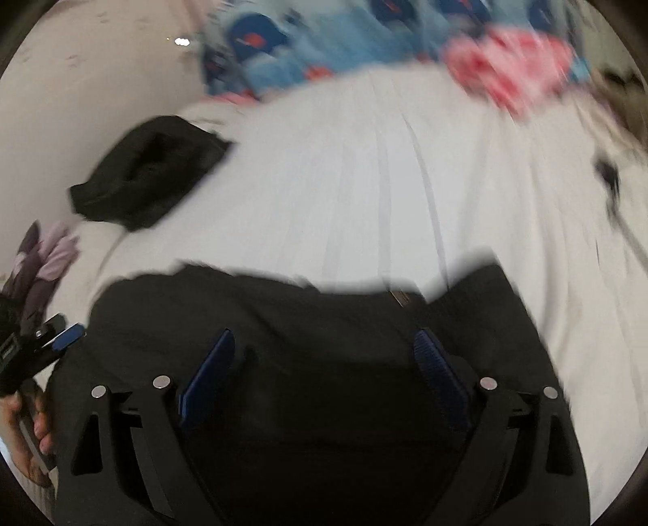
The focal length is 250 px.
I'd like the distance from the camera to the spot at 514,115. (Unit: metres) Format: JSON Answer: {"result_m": 0.300}
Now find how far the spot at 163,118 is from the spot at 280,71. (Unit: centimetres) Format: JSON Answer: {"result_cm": 43.1}
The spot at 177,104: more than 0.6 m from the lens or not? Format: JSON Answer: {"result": true}
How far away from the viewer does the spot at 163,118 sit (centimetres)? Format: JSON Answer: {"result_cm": 60.1}
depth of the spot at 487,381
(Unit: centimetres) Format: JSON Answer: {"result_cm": 6.6}
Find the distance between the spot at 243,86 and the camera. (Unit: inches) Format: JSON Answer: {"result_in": 28.6}
